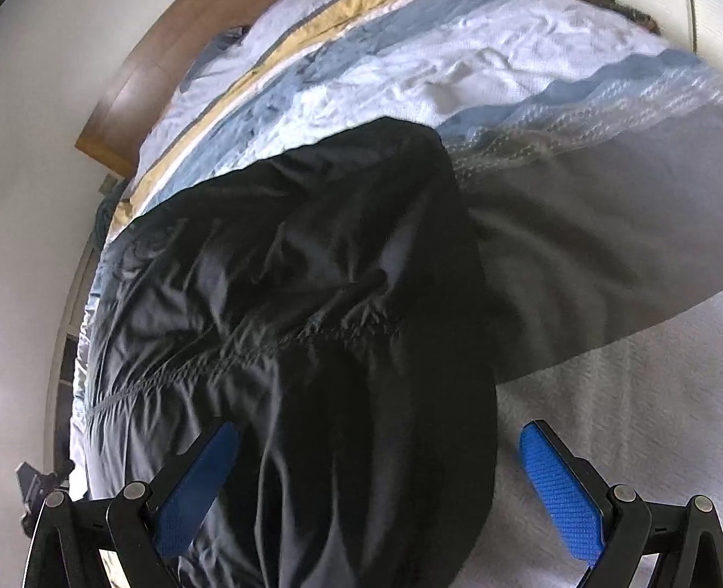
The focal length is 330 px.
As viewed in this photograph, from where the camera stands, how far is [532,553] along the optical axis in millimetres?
111

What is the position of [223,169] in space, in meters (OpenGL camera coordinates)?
(-0.280, 0.255, -0.595)

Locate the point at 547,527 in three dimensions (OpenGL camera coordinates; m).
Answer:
(0.093, -0.116, -0.115)

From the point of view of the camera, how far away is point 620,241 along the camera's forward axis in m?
0.153

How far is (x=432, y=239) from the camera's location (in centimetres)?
15.0

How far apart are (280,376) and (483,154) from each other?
223 millimetres

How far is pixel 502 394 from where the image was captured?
0.522 ft

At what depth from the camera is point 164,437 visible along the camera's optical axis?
0.137 m

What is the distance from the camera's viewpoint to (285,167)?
0.218 metres

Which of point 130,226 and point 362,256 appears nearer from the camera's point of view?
point 362,256

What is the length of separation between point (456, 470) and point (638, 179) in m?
0.219

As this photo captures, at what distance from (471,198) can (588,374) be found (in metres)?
0.143

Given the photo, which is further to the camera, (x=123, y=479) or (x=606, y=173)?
(x=606, y=173)

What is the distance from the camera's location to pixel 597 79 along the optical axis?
202 millimetres

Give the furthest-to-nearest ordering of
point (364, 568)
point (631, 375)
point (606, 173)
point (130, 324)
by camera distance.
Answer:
point (130, 324), point (606, 173), point (631, 375), point (364, 568)

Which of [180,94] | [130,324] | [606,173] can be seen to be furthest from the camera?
[180,94]

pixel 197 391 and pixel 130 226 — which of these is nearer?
pixel 197 391

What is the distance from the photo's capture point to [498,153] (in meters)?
0.227

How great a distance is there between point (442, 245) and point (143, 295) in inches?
8.07

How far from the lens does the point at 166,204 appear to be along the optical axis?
0.228 m

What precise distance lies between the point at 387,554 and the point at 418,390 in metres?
0.059

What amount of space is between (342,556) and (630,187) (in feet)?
0.845

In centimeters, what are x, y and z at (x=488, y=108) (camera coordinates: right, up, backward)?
(11.5, 17.7, -25.8)
